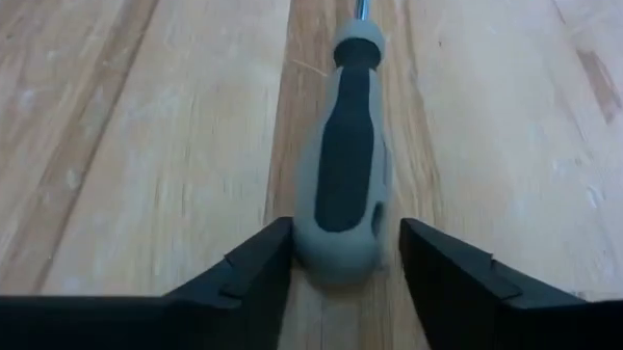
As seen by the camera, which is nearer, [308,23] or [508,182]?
[508,182]

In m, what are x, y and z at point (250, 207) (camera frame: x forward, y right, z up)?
(0.123, -0.022, -0.012)

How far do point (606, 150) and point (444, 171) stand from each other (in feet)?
0.217

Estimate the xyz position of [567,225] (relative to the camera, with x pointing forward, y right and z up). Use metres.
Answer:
(0.117, 0.090, -0.018)

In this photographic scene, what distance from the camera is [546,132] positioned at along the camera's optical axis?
13.4cm

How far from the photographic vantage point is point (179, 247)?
11.7 cm

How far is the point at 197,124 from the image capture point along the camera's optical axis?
140mm

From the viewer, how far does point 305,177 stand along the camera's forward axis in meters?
0.108

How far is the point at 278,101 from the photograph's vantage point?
0.473ft

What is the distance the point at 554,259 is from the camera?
0.112 metres

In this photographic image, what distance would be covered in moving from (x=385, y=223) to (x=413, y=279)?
2.6 centimetres

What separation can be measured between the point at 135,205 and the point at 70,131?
4.8 centimetres

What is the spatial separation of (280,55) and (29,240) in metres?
0.122

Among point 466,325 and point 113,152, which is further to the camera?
point 113,152

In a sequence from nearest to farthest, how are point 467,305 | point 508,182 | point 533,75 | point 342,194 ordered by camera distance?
point 467,305 → point 342,194 → point 508,182 → point 533,75

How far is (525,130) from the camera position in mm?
135

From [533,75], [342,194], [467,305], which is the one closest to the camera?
[467,305]

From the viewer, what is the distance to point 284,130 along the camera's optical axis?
13.7cm

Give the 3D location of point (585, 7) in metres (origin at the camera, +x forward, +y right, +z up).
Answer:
(0.166, 0.137, 0.084)

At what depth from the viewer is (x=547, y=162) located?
128mm

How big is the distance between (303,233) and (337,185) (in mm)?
17

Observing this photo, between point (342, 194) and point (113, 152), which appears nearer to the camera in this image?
point (342, 194)
